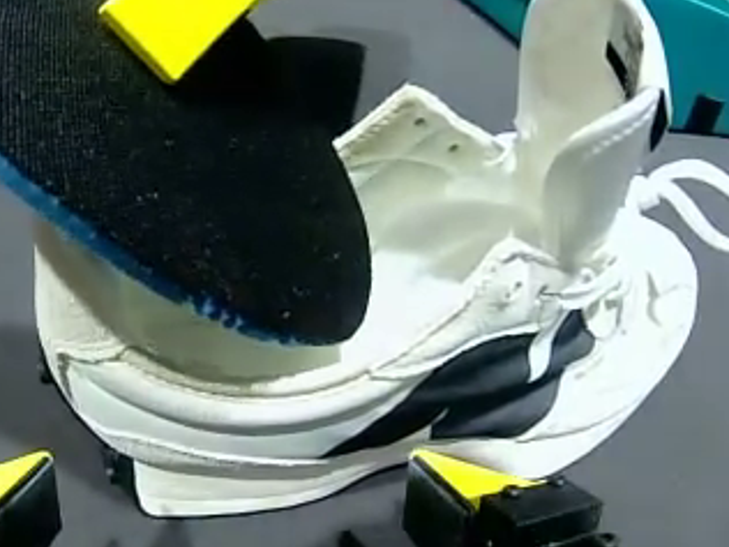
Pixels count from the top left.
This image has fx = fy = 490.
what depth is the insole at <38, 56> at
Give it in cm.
5.8 cm.
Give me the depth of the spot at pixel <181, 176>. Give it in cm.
8.0 cm.
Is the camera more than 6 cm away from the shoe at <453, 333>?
Yes.
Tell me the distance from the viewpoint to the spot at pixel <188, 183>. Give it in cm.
8.1 cm.
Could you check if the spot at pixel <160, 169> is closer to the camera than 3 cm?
No.
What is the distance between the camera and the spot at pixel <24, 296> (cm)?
21.9 cm.
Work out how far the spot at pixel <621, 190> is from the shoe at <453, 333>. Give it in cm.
5.4 cm.
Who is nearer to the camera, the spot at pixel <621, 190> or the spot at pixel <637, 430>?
The spot at pixel <621, 190>.
